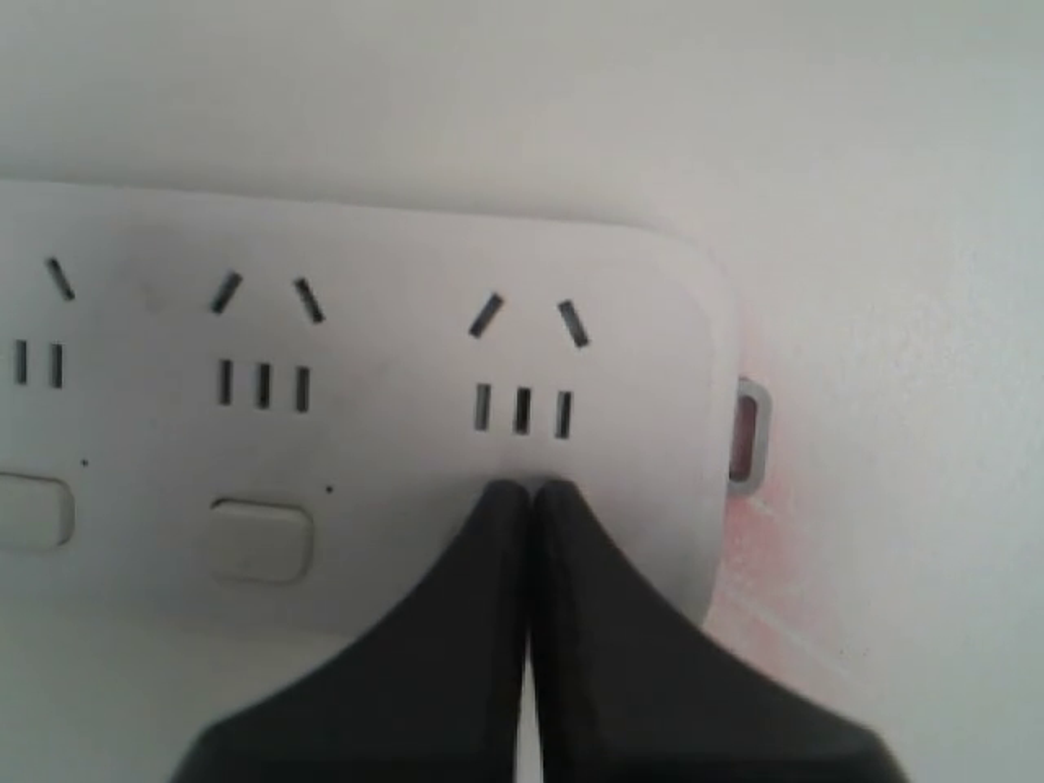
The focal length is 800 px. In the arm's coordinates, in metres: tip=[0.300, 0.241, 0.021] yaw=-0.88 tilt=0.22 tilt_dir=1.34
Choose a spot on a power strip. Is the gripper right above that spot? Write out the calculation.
Power strip: at (266, 398)
Going straight down, the gripper lands at: (545, 515)
Offset right in the image ≈ -0.046 m
Offset up in the image ≈ 0.023 m
Image right, in the arm's axes = (cos(yaw), sin(yaw)) = (cos(-0.88), sin(-0.88)) = (0.637, -0.771)
Image up, in the arm's axes = (-sin(yaw), cos(yaw)) = (0.771, 0.637)
Move = offset right × image right + offset up × image up = -0.046 × (0.637, -0.771) + 0.023 × (0.771, 0.637) = (-0.012, 0.050) m
Target = tip + move = (0.300, 0.241) + (-0.012, 0.050) = (0.288, 0.291) m
Distance to move = √((-0.012)² + 0.050²) = 0.051 m
Lined up (within 0.02 m)? 0.051 ≥ 0.02, so no
